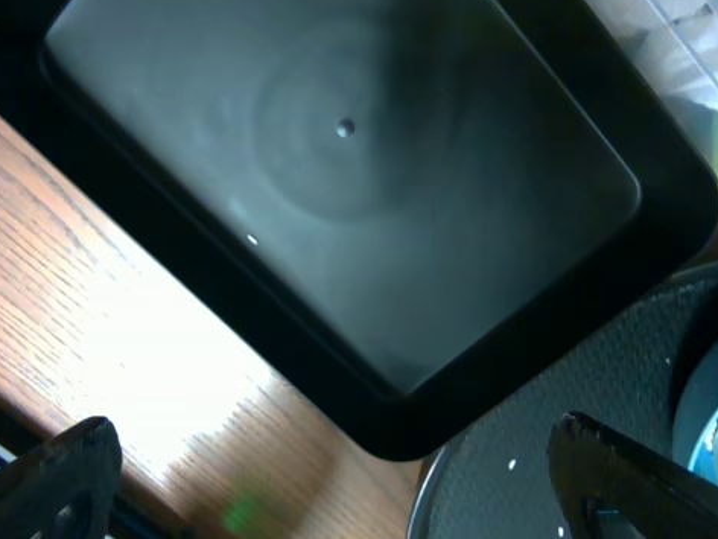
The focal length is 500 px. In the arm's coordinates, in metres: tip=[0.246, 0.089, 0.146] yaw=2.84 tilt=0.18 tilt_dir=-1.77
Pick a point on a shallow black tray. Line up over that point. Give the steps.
Shallow black tray: at (447, 189)
Spot straight below the gripper: (338, 247)
Error right in the image: about 0.052 m
Error up in the image: about 0.030 m
Image right, in the arm's axes = (cos(yaw), sin(yaw)) = (cos(2.84), sin(2.84)) = (-0.955, 0.297)
Image up, in the arm's axes = (-sin(yaw), cos(yaw)) = (-0.297, -0.955)
Move = error right * image right + error up * image up = 0.052 * (-0.955, 0.297) + 0.030 * (-0.297, -0.955) = (-0.059, -0.013) m
Target = tip + move = (0.246, 0.089) + (-0.059, -0.013) = (0.187, 0.076) m
Length of the move = sqrt((-0.059)^2 + (-0.013)^2) = 0.060 m
Lined up already (within 0.02 m)? 0.060 >= 0.02, so no
